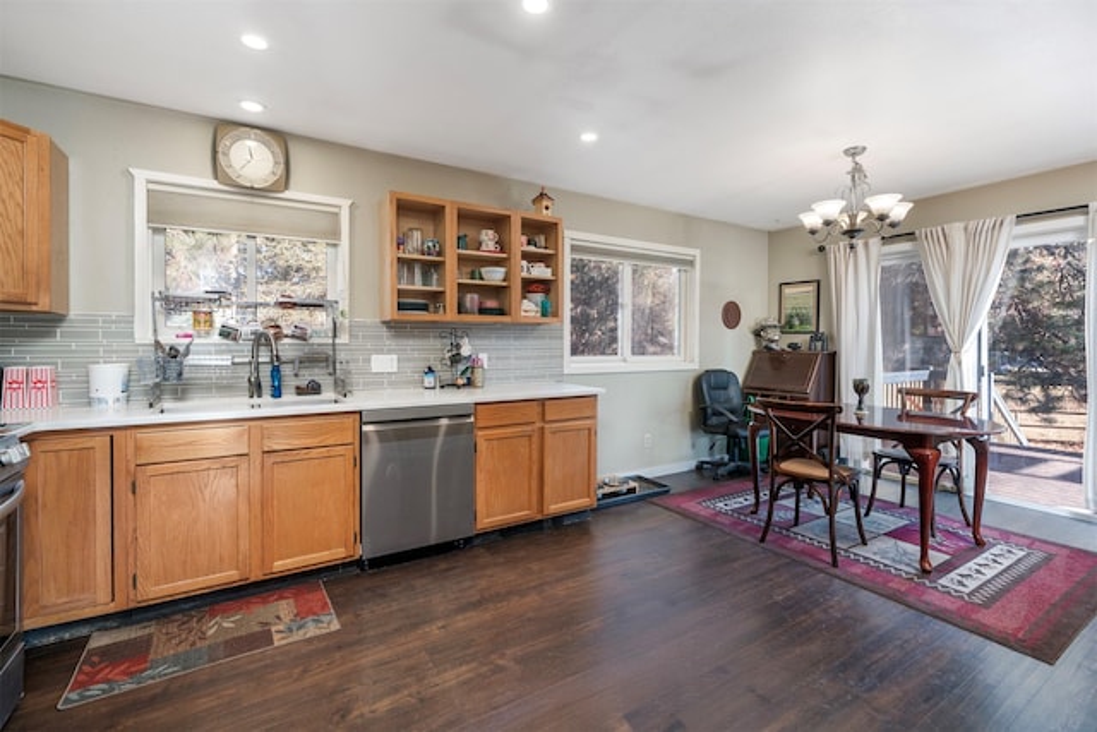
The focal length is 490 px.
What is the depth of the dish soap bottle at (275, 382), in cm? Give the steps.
Endpoints: (275, 362), (276, 398)
Physical span ≈ 22.3 cm
Apparent span = √((276 − 275)² + (398 − 362)²) = 36 px
Depth = focal length × physical span ÷ apparent span = 490 × 22.3 ÷ 36 = 303.5 cm
